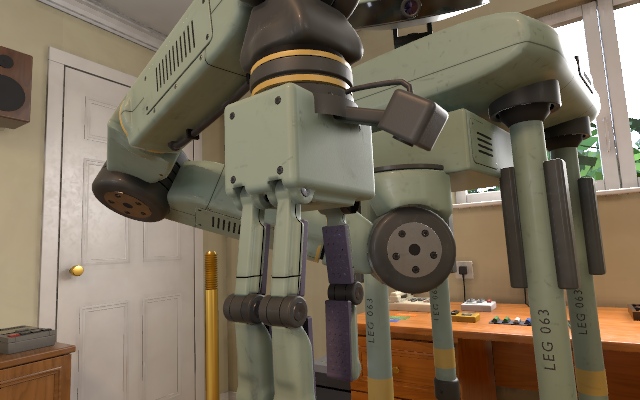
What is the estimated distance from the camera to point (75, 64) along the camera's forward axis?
206.1 cm

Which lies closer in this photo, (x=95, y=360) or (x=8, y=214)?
(x=8, y=214)

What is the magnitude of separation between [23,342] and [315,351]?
144.8 centimetres

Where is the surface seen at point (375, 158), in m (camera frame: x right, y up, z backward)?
(0.082, 0.061, -0.589)

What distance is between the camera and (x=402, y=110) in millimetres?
194

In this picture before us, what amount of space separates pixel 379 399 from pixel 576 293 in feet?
1.279

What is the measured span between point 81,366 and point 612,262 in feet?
7.984

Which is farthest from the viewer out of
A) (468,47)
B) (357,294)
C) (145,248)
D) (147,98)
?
(145,248)

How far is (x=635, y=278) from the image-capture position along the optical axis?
157.9 centimetres

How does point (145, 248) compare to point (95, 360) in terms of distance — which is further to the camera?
point (145, 248)

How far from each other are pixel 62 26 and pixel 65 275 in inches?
49.60

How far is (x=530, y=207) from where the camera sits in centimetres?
53.8

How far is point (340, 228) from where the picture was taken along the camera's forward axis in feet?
0.837

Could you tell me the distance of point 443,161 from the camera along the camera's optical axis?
0.516m

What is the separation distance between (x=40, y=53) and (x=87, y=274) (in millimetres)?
1106

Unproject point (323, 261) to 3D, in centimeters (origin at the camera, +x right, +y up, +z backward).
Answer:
(0.4, -7.8, -50.9)

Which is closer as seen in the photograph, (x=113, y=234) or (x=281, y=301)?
(x=281, y=301)

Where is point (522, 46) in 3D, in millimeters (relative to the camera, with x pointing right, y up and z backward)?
(239, 181, -471)

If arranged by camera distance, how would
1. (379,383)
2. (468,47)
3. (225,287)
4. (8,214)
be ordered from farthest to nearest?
(225,287) > (8,214) > (379,383) > (468,47)

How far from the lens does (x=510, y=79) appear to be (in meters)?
0.513

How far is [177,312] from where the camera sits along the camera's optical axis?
2420 mm

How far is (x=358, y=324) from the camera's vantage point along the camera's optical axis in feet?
4.905

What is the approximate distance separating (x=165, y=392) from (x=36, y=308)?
34.67 inches
